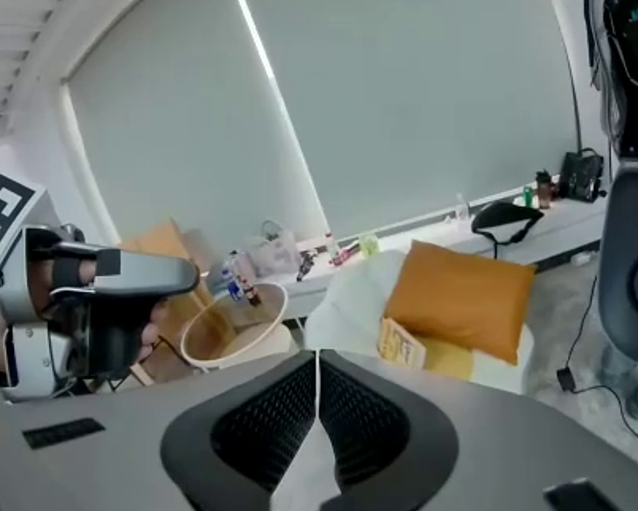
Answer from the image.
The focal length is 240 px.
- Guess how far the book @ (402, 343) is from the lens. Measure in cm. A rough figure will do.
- 82 centimeters.
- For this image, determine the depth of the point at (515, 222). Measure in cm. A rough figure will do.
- 107 centimeters.
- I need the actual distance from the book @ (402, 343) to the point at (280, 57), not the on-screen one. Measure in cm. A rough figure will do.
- 148 centimeters.
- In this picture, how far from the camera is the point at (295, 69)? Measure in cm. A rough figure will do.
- 106 centimeters.
